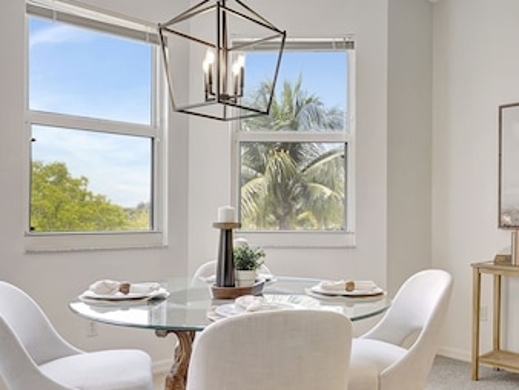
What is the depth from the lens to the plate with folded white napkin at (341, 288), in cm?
214.5
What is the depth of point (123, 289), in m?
1.981
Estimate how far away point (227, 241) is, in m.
2.084
